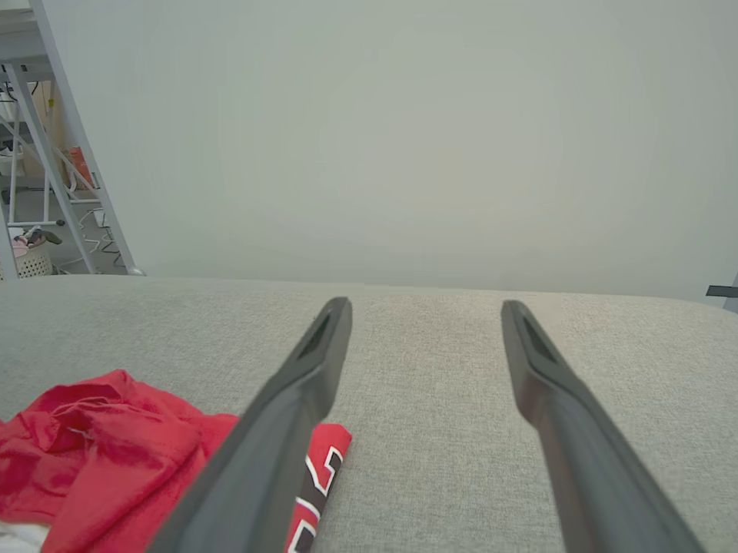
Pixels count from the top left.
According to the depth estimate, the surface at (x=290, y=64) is 59.5 cm from the camera.
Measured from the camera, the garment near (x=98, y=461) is 22.7 cm away.
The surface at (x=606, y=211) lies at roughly 55.6 cm from the camera.
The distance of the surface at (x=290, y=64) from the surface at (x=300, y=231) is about 27.8 cm.
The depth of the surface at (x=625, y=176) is 52.7 cm.
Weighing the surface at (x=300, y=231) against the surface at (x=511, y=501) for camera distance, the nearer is the surface at (x=511, y=501).
